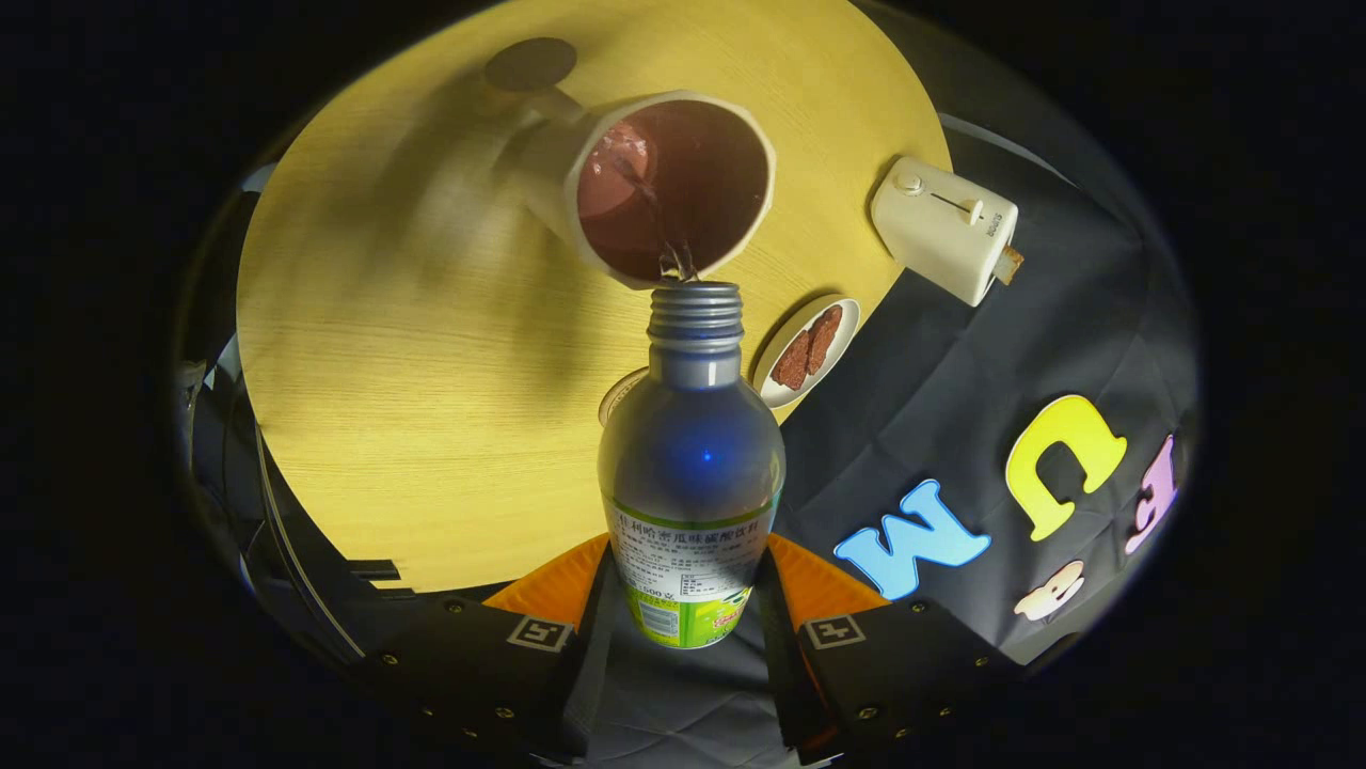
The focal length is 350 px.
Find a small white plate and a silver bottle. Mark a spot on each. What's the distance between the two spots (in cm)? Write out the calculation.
Small white plate: at (775, 396), depth ~ 50.2 cm
Silver bottle: at (689, 452), depth ~ 8.8 cm
Offset in the image plane ~ 12.4 cm
Depth offset = 50.2 - 8.8 = 41.4 cm
Straight-line distance = sqrt(offset in the image plane**2 + depth offset**2) = sqrt(12.4**2 + 41.4**2) = 43.2 cm
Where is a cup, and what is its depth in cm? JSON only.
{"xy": [647, 169], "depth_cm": 16.8}
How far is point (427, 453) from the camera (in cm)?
22.8
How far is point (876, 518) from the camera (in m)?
0.660
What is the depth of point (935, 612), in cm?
6.1
